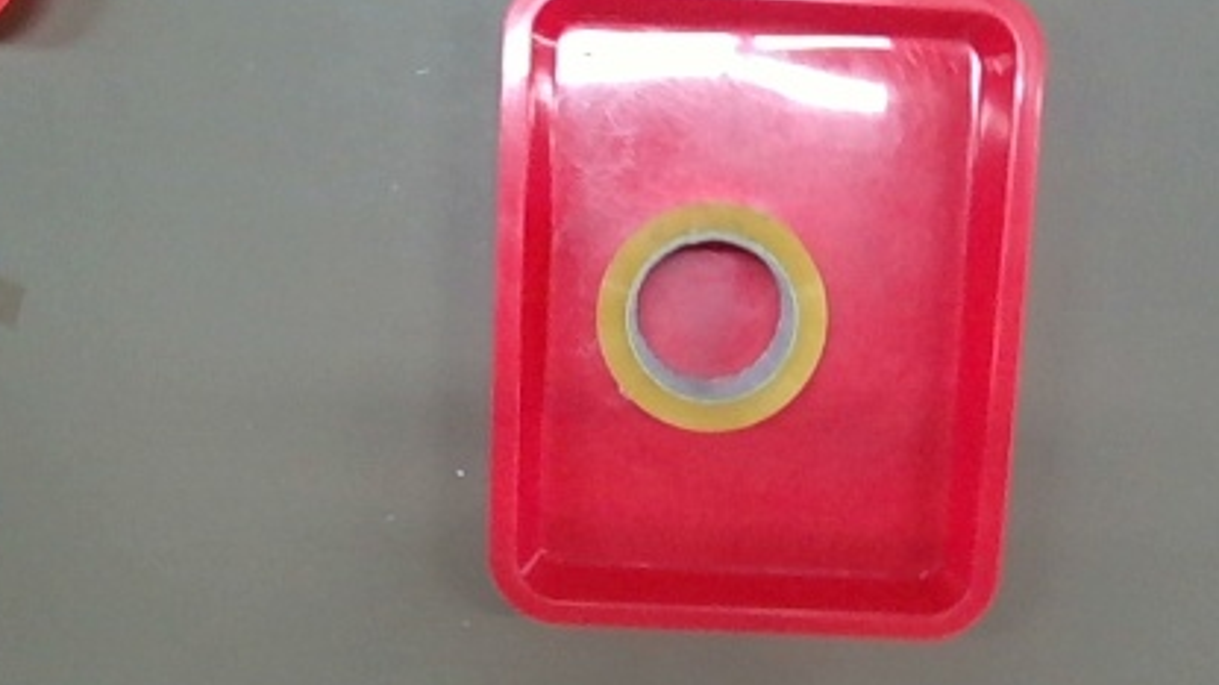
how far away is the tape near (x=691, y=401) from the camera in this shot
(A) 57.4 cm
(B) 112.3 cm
A
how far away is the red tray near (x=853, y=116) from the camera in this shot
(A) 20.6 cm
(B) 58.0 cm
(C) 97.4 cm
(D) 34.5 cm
B
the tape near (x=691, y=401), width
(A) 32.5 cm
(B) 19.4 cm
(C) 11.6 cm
C
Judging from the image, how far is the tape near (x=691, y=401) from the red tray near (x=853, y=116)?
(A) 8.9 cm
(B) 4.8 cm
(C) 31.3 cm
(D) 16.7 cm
D
